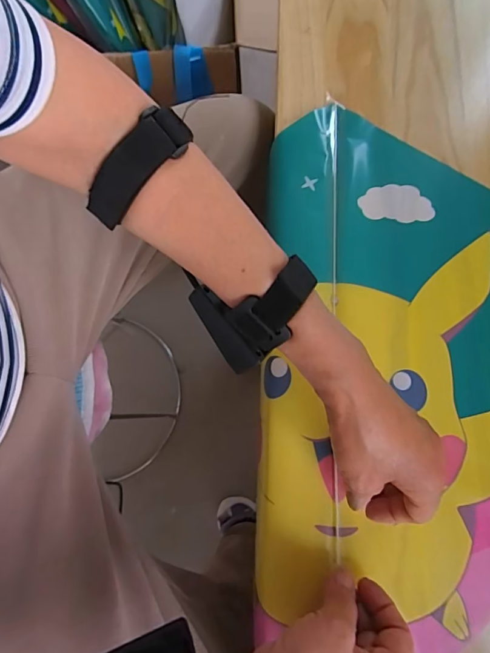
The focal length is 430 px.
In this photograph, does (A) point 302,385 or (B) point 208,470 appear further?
(B) point 208,470

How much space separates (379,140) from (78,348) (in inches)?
14.16

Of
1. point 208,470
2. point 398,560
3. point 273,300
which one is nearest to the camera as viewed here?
point 273,300

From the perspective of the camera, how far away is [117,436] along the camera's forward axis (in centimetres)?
88.7

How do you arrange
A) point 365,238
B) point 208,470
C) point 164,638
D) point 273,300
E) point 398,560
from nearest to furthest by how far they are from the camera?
point 273,300 < point 164,638 < point 398,560 < point 365,238 < point 208,470

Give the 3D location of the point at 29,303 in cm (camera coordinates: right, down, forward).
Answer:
(-19.6, -2.1, 38.8)

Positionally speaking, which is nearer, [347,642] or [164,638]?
[347,642]

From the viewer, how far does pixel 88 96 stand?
0.21 meters

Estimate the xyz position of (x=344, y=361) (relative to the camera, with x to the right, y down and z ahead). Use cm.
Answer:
(6.0, 2.1, 25.5)

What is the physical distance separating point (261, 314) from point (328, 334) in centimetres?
4.2

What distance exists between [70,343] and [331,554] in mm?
295

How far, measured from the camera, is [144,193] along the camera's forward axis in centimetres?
23.3

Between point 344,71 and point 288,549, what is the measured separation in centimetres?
46.1

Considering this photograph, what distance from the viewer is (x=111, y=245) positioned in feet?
1.36

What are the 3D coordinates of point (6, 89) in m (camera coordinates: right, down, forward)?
(-0.098, -0.097, 0.176)

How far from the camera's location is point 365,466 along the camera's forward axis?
0.899 feet

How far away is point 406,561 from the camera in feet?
1.15

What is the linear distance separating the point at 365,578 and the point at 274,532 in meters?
0.08

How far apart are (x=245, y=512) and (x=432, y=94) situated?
692 mm

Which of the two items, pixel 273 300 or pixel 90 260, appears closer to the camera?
pixel 273 300

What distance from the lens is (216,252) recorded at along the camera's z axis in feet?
0.80

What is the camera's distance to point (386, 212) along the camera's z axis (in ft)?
1.35

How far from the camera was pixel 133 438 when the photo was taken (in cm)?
88.9
